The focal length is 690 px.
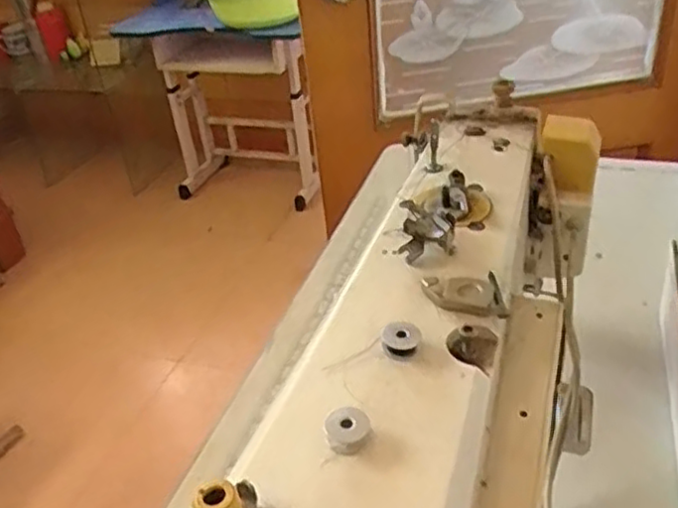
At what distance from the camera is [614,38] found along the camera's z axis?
141.1 cm

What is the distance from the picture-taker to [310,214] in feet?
8.651

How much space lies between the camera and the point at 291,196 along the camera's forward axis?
8.728ft

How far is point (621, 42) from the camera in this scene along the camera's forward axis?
141.6 centimetres

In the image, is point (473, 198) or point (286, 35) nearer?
point (473, 198)

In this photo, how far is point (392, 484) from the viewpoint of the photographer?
299 millimetres

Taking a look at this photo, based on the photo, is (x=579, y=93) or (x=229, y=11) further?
(x=229, y=11)

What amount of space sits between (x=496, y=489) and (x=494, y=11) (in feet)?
3.915

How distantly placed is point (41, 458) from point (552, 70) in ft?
4.642

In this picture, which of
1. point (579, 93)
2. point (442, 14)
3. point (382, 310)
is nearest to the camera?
point (382, 310)

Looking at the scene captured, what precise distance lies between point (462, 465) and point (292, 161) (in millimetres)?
2514

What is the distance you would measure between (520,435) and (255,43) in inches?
101.69

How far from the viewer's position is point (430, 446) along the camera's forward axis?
311mm

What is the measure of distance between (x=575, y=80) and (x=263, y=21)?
1.535 meters

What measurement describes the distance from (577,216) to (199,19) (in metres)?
2.415

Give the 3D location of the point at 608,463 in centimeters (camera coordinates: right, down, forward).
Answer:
(22.3, 17.4, 57.4)

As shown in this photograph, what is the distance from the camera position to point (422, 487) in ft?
0.965

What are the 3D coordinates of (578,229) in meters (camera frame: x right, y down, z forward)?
(0.184, -0.019, 0.531)

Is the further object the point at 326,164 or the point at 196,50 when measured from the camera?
the point at 196,50

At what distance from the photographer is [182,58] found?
276.7 centimetres

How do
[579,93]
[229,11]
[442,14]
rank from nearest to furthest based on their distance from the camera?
[442,14], [579,93], [229,11]

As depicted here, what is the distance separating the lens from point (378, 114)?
141.3 centimetres

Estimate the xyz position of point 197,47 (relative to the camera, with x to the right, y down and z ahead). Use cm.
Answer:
(-55.9, -81.5, 272.9)
